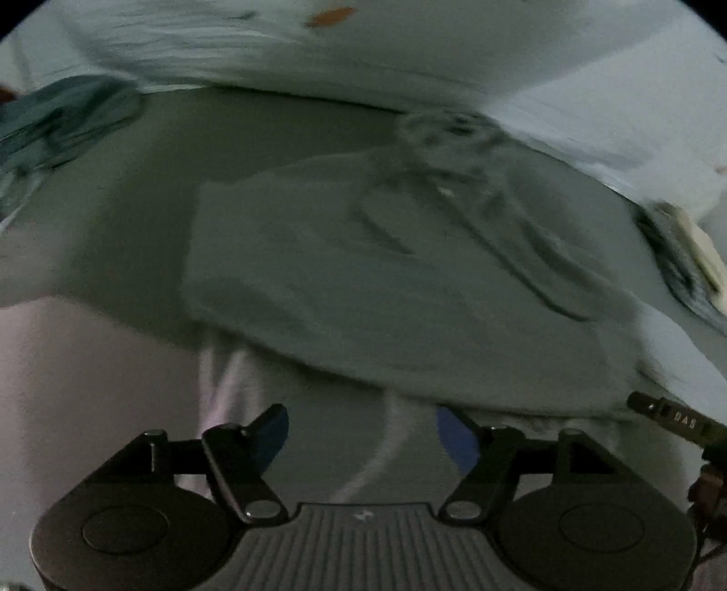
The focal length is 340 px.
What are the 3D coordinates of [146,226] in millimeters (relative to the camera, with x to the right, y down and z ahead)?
(-198, -92, 247)

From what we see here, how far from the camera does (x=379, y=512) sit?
0.199 ft

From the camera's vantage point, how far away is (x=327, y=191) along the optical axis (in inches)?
11.69

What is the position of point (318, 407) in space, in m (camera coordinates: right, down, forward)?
(-0.029, 0.047, 0.201)

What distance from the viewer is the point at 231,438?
9.2cm

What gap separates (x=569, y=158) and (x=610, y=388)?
0.454 m

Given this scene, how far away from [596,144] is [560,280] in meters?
0.372

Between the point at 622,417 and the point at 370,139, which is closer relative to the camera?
the point at 622,417

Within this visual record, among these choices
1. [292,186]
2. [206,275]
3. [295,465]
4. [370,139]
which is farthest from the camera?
[370,139]

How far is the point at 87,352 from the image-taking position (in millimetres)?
183

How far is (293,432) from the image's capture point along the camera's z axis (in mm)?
190

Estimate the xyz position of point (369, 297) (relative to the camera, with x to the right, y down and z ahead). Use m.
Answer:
(0.002, -0.024, 0.248)

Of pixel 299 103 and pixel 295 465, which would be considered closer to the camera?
pixel 295 465

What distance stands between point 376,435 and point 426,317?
97mm

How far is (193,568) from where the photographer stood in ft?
0.131

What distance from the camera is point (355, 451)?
0.191 metres

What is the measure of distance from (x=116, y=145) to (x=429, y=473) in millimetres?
515

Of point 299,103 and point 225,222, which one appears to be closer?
point 225,222

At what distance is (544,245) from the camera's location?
315mm

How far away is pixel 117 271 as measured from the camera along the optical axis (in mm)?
220

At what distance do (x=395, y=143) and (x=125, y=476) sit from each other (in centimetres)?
38.9

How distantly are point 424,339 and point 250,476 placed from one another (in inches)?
7.18

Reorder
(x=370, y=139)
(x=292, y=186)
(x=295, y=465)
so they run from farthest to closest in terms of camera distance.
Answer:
(x=370, y=139), (x=292, y=186), (x=295, y=465)
